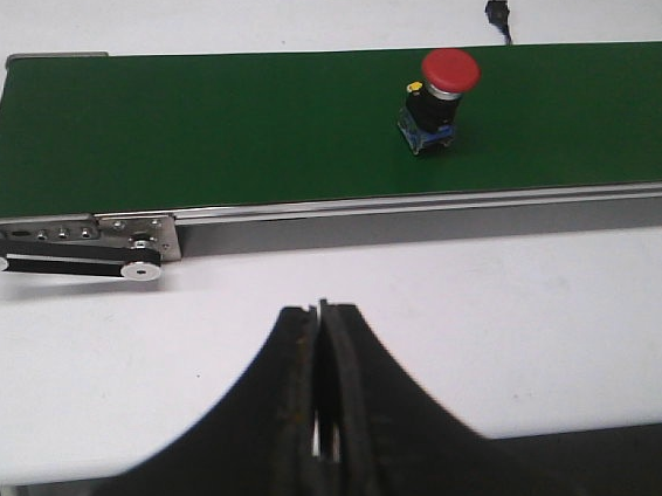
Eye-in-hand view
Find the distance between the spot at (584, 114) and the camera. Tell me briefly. The camera sees the spot at (584, 114) at a depth of 45.7 centimeters.
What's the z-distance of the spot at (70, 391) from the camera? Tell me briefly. The camera sees the spot at (70, 391) at a depth of 39.1 centimeters.
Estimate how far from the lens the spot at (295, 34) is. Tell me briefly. In this image, the depth of the spot at (295, 34) is roughly 57.3 centimeters.
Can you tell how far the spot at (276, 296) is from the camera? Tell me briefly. Seen from the camera, the spot at (276, 296) lies at a depth of 43.8 centimeters.
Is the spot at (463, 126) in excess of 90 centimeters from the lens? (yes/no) No
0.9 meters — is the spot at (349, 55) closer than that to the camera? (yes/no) Yes
